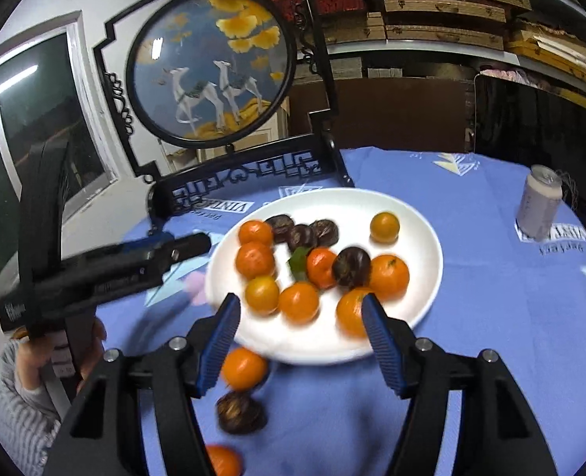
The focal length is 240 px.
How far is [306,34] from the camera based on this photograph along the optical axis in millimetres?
298

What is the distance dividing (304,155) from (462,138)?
0.831 m

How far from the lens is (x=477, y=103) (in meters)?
0.611

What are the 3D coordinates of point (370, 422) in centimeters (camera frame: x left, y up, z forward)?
(-5.8, -14.1, 13.8)

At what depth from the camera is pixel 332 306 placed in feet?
0.744

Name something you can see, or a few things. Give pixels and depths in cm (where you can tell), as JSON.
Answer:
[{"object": "desk", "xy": [497, 338]}, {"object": "plate", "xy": [425, 229], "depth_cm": 24.2}]

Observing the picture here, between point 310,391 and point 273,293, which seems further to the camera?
point 273,293

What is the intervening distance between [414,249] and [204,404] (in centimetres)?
26.8

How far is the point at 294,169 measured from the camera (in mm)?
441

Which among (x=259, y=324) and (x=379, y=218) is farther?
(x=379, y=218)

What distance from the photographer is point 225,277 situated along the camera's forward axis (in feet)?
0.878

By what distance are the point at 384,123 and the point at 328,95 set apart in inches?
28.12

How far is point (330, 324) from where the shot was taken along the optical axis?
8.30 inches

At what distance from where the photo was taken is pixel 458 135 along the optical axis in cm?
78.2

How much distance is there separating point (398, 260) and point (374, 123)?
37.62 inches

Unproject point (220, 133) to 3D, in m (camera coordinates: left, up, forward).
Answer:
(0.127, 0.181, 0.381)

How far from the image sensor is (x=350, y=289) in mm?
203

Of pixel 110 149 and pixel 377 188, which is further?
pixel 110 149
